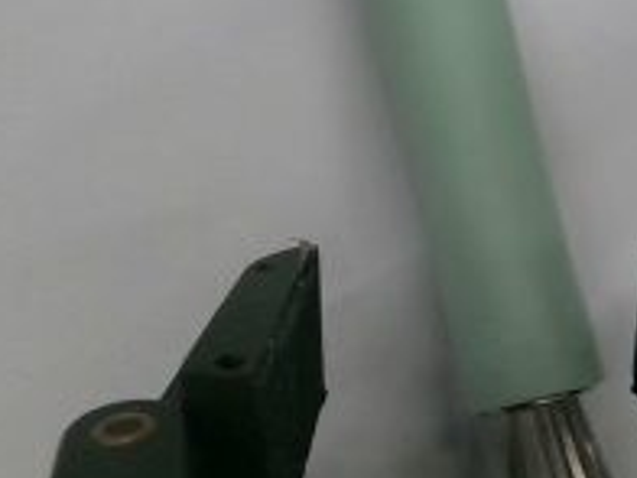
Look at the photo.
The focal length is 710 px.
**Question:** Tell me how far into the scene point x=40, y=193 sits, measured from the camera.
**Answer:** Approximately 0.139 m.

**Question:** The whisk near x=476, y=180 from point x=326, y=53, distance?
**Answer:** They're about 0.056 m apart.

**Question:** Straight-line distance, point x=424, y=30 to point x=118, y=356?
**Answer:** I get 0.078 m.

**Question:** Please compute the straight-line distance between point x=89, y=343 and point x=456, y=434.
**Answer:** Estimated: 0.068 m.

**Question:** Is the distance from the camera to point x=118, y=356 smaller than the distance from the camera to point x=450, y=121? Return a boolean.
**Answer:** False

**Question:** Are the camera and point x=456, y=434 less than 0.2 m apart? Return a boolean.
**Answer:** True

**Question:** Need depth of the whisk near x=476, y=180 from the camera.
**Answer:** Roughly 0.094 m.

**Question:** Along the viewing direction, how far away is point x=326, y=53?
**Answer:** Somewhere near 0.139 m.

